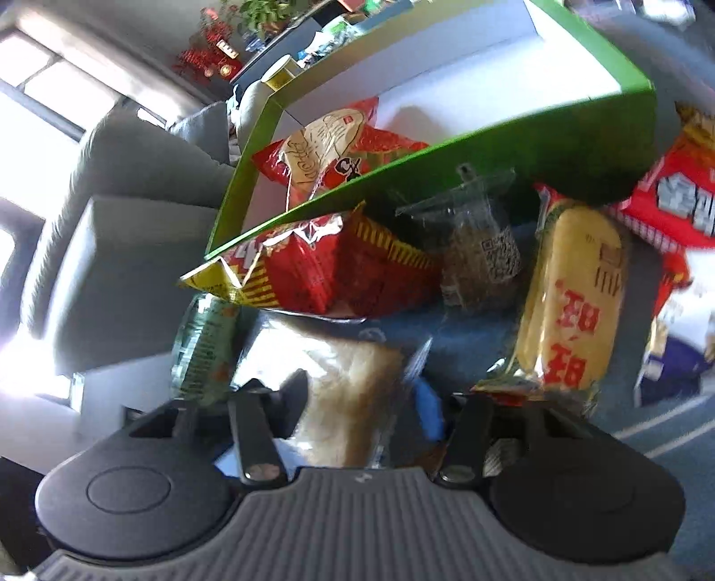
please estimate depth for the surface at x=527, y=61
Report lengths in cm. Round it. Just the number. Answer: 18
checking depth order, the surface at x=477, y=401 or the surface at x=153, y=94 nearer the camera? Answer: surface at x=477, y=401
How far would I have to move to get from the surface at x=487, y=110 to the surface at x=527, y=61 in a straight line (cm)? Round it. Just the number. Answer: 7
